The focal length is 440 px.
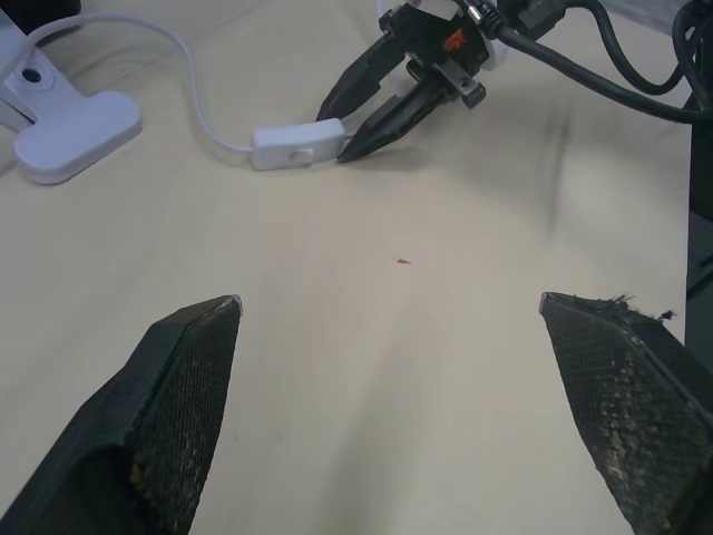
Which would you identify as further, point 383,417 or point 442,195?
point 442,195

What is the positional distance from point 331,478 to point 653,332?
0.145 meters

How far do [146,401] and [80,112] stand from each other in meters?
0.268

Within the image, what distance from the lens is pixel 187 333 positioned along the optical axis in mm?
74

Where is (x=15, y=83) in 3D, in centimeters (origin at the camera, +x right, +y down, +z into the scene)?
(-19.3, -10.6, 24.5)

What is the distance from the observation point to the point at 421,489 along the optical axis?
0.602ft

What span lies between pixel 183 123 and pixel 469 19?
0.185 meters

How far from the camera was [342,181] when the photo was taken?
283 millimetres

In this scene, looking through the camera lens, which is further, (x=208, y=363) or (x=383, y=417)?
(x=383, y=417)

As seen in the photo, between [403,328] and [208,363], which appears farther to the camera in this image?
[403,328]

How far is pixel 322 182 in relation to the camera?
27.9 centimetres

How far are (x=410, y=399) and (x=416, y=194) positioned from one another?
0.138 metres

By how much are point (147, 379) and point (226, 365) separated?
0.098 feet

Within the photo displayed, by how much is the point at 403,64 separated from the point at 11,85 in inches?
9.73

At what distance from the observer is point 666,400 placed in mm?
62

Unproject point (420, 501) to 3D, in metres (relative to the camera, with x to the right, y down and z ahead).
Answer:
(0.027, 0.096, 0.181)

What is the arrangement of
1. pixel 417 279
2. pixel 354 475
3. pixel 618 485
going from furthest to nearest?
pixel 417 279
pixel 354 475
pixel 618 485

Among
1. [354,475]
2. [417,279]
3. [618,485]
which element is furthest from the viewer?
[417,279]

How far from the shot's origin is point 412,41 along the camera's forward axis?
247 mm

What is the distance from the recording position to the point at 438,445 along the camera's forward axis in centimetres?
19.5

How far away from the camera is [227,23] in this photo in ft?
1.160

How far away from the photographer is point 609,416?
0.245 feet

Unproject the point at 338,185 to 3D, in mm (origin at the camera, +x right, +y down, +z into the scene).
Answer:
(-12, -54, 280)
